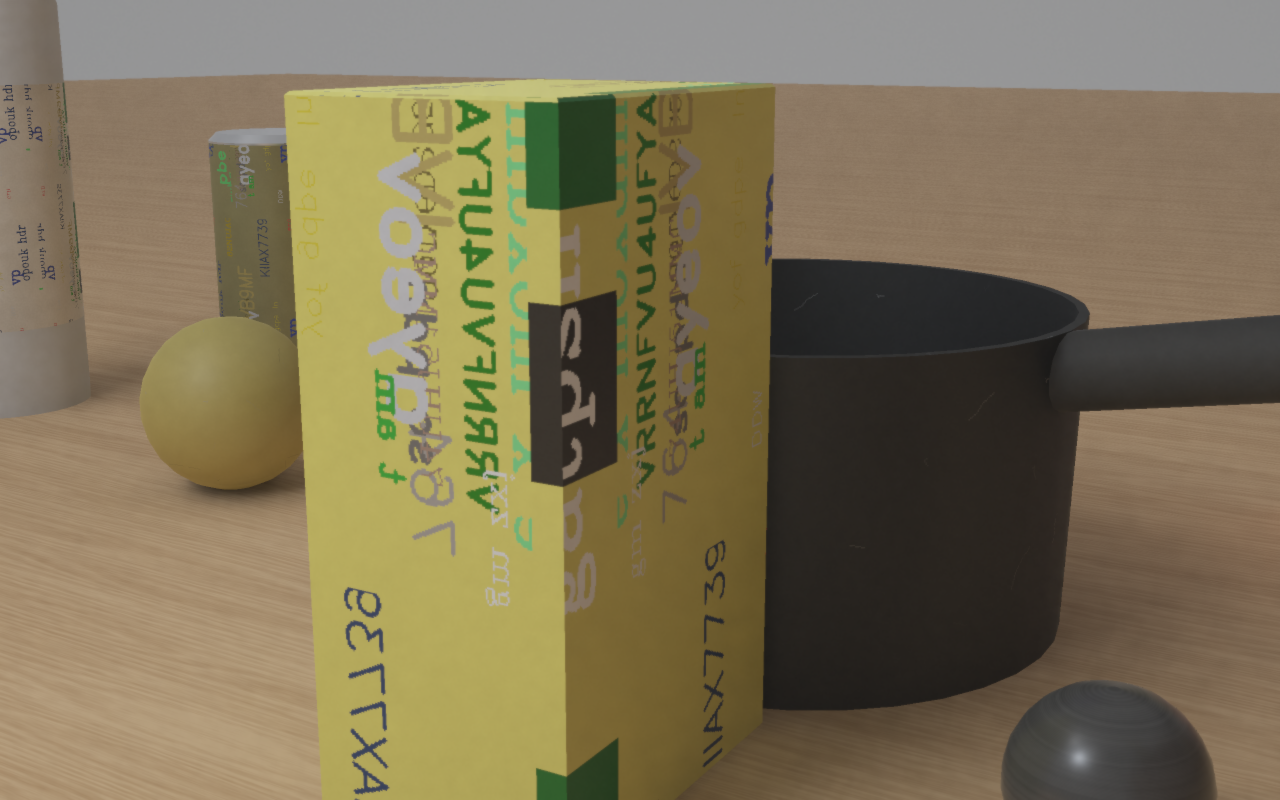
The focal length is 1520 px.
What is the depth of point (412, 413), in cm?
30.7
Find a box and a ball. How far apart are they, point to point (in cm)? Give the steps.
Box: at (533, 431), depth ≈ 29.3 cm
Ball: at (224, 403), depth ≈ 55.6 cm
Difference across the image ≈ 13.1 cm
Depth difference = 55.6 - 29.3 = 26.3 cm
Total distance = sqrt(difference across the image^2 + depth difference^2) = sqrt(13.1^2 + 26.3^2) = 29.4 cm
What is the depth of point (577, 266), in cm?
28.7
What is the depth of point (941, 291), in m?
0.516
